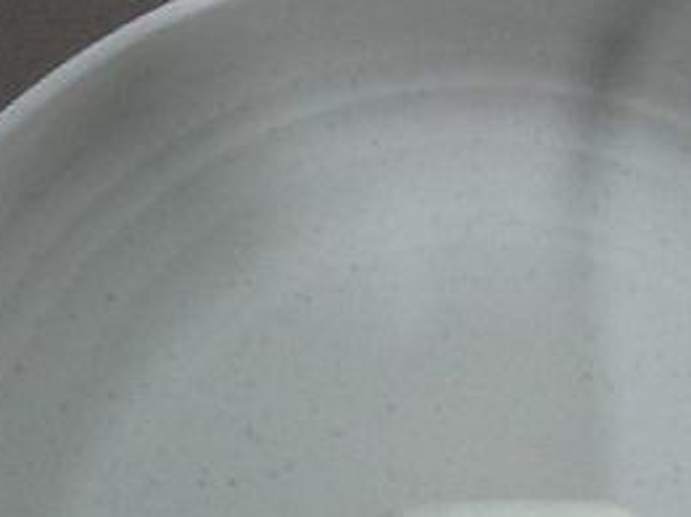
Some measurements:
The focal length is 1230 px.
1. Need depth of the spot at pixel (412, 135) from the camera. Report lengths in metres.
0.184
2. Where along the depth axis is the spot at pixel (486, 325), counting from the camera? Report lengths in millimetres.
188
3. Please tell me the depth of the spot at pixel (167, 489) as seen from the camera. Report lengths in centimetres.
18.8
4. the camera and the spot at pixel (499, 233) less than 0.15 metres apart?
No
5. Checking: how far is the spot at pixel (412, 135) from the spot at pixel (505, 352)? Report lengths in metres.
0.036
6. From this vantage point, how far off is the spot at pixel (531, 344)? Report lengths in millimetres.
188
